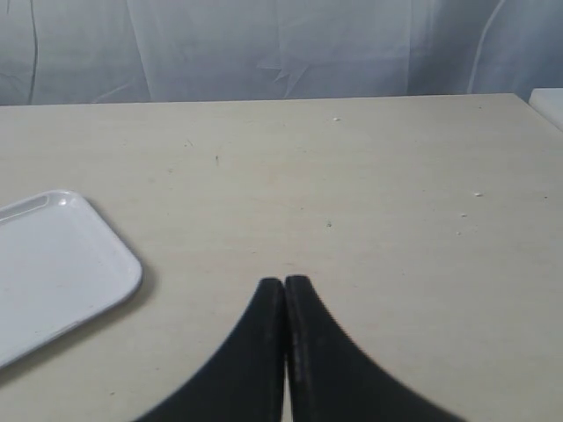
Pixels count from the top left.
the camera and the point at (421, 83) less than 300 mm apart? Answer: no
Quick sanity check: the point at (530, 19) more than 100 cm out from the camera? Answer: no
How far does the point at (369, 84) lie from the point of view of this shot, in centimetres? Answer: 78 cm
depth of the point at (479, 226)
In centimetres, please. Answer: 41 cm
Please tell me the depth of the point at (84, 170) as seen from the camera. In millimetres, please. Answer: 512 mm
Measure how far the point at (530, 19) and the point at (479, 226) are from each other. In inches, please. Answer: 20 in
